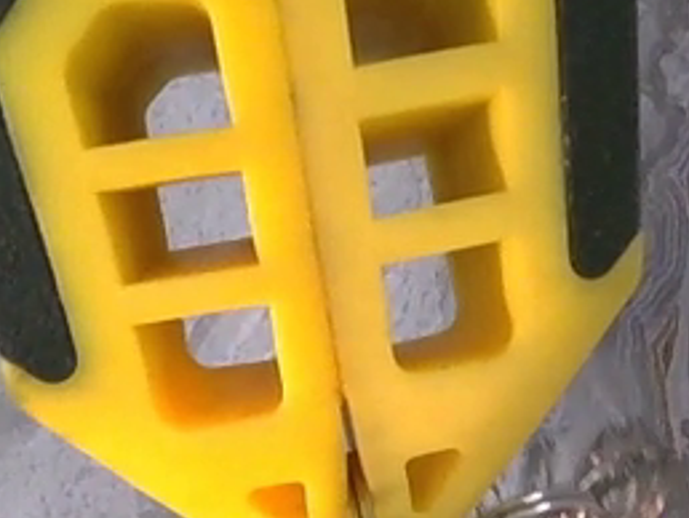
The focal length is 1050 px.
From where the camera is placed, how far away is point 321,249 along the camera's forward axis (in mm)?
80

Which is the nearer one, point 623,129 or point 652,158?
point 623,129

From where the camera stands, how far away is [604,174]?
81 millimetres

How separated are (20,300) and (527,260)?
39mm

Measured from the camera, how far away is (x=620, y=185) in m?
0.082

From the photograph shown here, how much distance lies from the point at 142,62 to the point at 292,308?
23 mm

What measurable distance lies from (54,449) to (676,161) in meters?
0.201

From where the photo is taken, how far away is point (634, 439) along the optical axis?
291 millimetres

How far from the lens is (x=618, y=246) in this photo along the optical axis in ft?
0.275

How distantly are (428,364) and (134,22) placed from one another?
0.036 meters

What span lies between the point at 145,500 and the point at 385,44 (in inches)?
7.93

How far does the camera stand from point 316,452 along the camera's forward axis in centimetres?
8.6

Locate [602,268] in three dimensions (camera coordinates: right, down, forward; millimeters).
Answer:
(21, 1, 84)

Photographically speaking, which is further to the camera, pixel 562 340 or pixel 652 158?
pixel 652 158

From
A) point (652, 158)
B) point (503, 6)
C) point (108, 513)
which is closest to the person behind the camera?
point (503, 6)

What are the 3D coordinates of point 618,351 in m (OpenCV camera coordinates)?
(0.079, 0.027, 0.298)

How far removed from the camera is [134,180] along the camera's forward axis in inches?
2.99

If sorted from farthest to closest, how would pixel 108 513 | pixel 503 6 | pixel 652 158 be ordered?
pixel 652 158
pixel 108 513
pixel 503 6

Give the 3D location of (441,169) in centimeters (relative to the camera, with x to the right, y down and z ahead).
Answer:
(0.8, -0.8, 8.9)

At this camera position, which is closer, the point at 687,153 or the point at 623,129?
the point at 623,129

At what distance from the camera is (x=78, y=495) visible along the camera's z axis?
262mm

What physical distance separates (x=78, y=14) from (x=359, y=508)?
0.046 metres

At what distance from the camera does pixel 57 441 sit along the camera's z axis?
0.265m
